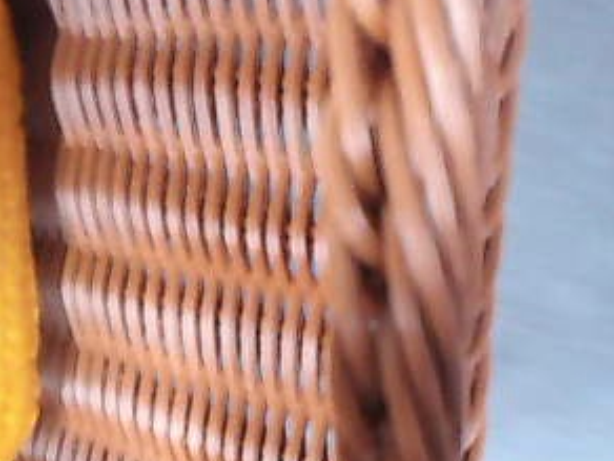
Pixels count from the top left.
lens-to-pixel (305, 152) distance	17 cm
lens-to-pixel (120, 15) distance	20 cm
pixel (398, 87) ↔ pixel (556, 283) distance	22 cm
